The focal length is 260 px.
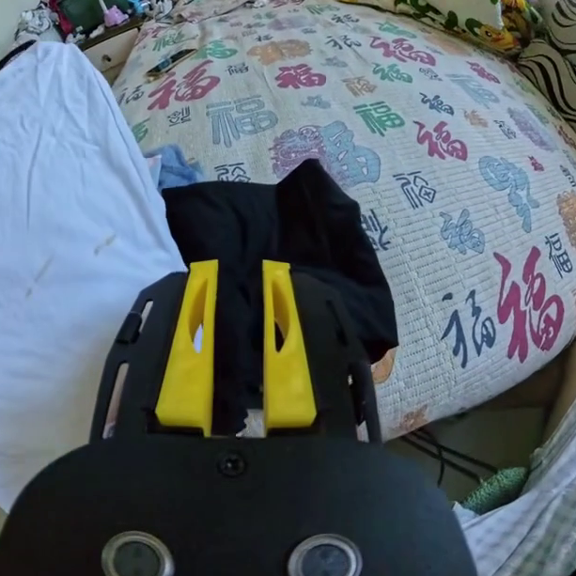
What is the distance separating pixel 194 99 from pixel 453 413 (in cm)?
85.5

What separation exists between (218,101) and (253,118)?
129mm

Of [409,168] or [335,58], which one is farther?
[335,58]

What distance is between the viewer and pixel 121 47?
915 mm

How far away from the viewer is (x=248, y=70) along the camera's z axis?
1.887ft

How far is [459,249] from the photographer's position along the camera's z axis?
15.74 inches

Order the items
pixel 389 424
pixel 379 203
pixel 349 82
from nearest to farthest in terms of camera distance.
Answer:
1. pixel 389 424
2. pixel 379 203
3. pixel 349 82

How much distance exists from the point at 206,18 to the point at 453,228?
1363mm

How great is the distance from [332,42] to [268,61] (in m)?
0.25

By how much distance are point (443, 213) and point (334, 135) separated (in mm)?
257

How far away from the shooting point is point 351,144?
46.8 centimetres

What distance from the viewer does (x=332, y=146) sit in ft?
1.53

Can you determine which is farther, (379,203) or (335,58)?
(335,58)

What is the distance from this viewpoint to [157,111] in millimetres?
539

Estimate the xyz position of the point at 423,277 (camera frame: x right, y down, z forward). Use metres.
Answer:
(0.212, -0.011, 0.390)

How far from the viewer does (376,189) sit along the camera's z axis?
434mm

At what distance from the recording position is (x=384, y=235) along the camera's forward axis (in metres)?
0.41

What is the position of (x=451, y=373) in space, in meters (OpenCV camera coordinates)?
(0.240, 0.127, 0.343)

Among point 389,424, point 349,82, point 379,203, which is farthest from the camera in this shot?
point 349,82

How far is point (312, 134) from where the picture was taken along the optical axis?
1.566ft

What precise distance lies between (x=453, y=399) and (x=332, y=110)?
59.0cm

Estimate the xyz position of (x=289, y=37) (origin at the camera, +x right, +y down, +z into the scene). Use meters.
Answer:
(0.051, -0.843, 0.645)
